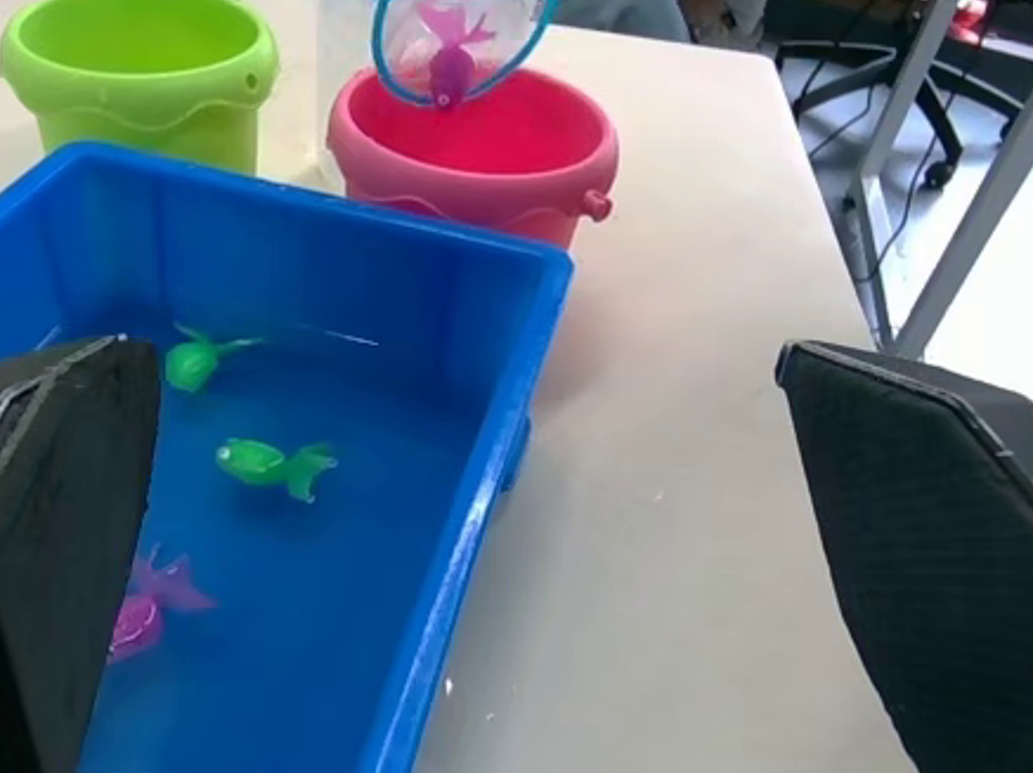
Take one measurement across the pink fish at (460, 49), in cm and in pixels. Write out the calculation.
Real span ≈ 3.1 cm
Edge pixels: (454, 6), (467, 90)
Span in the image = √((467 − 454)² + (90 − 6)²) = 85 px
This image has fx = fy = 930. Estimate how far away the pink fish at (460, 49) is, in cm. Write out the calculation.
Distance from the camera = focal length × real span ÷ span in the image = 930 × 3.1 ÷ 85 = 33.9 cm
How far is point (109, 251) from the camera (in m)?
0.338
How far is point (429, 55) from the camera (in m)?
0.357
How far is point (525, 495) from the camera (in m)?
0.312
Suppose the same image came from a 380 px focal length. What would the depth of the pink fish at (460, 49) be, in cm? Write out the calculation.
Distance from the camera = focal length × real span ÷ span in the image = 380 × 3.1 ÷ 85 = 13.9 cm
